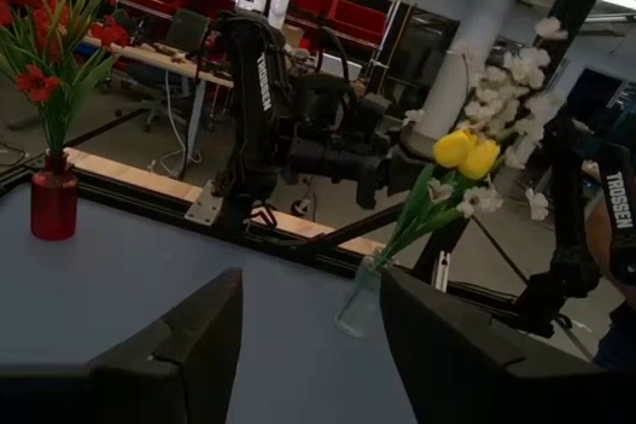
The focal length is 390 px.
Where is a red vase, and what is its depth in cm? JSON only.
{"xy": [53, 181], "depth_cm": 53.5}
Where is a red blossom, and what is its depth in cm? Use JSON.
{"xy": [38, 85], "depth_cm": 37.1}
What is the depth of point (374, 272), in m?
0.551
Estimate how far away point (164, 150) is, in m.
3.191
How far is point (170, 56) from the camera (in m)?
2.797
